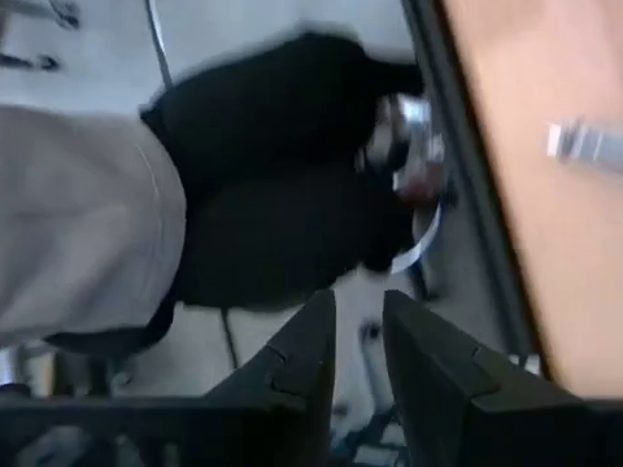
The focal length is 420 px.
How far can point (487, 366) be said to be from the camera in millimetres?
62

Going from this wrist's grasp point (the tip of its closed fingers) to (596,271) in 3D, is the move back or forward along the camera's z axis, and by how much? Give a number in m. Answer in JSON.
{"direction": "forward", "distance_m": 0.108}

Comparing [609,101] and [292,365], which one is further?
[609,101]

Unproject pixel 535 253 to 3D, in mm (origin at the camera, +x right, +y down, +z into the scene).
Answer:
(130, 12, 239)

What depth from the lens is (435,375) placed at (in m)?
0.067

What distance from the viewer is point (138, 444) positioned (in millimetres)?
34

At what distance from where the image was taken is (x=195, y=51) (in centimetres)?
184.1

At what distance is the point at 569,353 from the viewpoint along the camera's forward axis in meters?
0.231

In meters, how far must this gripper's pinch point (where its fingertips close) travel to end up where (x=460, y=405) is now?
0.051

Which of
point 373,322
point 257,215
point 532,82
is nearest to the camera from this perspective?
point 532,82

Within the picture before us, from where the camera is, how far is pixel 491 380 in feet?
0.192

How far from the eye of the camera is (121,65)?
2.198 meters

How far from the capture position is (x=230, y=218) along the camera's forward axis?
546 millimetres

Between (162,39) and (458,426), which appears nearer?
(458,426)

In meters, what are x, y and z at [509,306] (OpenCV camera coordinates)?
(0.119, 0.044, 0.246)

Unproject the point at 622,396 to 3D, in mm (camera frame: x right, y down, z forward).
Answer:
(165, 86, 214)

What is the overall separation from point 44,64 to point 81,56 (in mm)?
361

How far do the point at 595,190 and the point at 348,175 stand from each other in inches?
15.10

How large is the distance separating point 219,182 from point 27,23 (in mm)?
2828

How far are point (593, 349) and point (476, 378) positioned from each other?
21.2 centimetres

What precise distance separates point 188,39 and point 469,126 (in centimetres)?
190.4

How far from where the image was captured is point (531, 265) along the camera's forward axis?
0.241m

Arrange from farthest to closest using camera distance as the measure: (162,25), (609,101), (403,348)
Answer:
(162,25)
(609,101)
(403,348)

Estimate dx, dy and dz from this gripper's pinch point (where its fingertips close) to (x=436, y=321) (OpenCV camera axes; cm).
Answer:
(1.0, -0.2, -2.9)

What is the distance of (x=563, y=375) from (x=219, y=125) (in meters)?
0.448

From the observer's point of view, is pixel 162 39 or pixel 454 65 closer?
pixel 454 65

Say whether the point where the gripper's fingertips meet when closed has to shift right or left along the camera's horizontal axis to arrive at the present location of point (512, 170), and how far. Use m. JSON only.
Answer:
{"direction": "right", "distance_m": 0.105}
